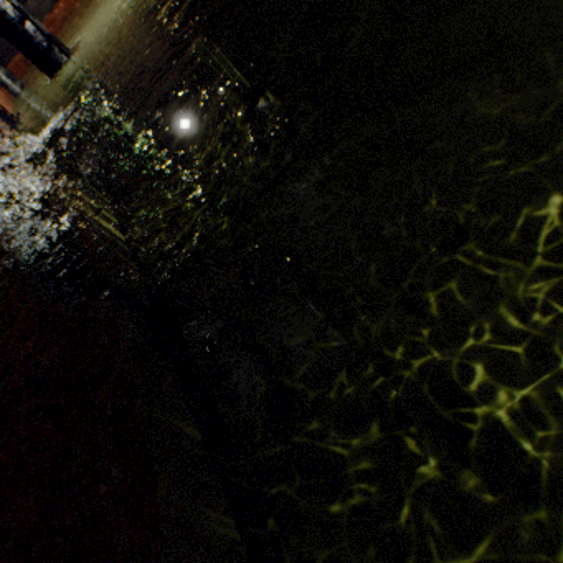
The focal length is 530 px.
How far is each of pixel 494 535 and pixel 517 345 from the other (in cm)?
229

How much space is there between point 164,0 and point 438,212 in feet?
30.0

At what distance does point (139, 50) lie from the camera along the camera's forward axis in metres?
21.2

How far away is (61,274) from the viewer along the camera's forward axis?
871 cm

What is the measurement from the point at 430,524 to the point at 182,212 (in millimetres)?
10326

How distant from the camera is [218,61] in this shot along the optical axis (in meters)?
14.1

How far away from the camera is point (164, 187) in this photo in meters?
15.6

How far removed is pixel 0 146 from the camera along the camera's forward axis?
11443 millimetres

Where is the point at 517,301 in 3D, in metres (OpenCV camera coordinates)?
(2.91, 0.28, 6.66)

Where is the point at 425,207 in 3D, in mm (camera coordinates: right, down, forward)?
(2260, -1123, 8666)

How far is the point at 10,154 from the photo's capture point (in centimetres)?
1152

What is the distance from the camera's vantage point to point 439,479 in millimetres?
5586

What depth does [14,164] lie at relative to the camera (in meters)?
10.7

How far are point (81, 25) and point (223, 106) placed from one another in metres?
8.75

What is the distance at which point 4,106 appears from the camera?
49.2 ft

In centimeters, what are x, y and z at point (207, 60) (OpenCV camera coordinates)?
(-210, -602, 1547)
